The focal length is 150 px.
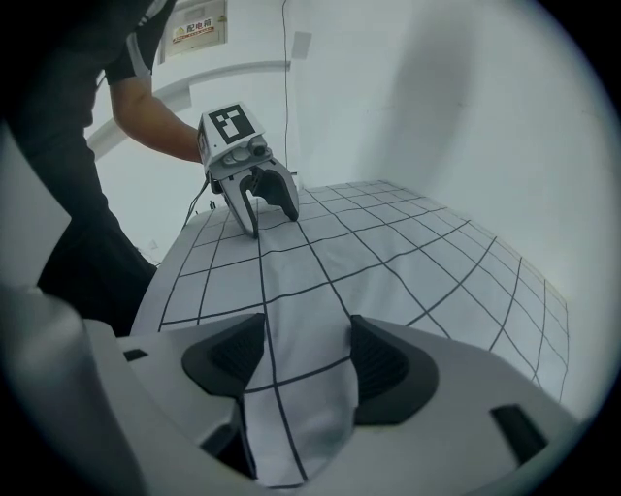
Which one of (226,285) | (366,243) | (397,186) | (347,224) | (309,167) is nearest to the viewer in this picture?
(226,285)

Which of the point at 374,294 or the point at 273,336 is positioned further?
the point at 374,294

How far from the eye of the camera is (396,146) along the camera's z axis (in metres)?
0.352

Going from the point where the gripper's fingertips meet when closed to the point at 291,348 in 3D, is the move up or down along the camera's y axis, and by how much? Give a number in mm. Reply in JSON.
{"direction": "down", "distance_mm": 24}

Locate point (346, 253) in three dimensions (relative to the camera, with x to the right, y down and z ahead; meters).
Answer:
(0.043, 0.008, 0.178)

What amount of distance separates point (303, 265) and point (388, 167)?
45.0 centimetres

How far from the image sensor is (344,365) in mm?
85

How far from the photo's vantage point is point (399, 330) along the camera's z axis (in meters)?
0.062

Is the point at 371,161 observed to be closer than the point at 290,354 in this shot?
No

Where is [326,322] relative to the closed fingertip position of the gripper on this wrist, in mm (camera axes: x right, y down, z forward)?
(19, 9, 6)

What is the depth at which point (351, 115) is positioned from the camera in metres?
0.442

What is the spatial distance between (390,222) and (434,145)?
0.850 ft

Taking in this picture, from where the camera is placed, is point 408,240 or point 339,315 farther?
point 408,240

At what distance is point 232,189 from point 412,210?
336 millimetres

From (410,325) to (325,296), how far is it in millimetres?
81

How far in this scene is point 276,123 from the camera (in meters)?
0.744

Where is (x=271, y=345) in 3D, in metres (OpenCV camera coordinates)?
(-0.032, 0.077, 0.099)

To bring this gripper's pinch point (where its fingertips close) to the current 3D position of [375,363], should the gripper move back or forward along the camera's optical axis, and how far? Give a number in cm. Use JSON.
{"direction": "back", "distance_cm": 4.8}

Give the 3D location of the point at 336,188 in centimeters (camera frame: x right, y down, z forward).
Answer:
(6.5, -15.9, 37.9)

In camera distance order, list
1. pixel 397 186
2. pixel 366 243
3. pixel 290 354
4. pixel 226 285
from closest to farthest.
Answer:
pixel 290 354 → pixel 226 285 → pixel 366 243 → pixel 397 186

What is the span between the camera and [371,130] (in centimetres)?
40.2

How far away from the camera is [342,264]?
0.162m

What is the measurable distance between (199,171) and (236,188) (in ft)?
3.056

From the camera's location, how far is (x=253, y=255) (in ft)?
0.591

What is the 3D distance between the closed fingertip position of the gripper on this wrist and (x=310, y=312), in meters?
0.015

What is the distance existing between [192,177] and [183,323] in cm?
105.0

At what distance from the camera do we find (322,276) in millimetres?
151
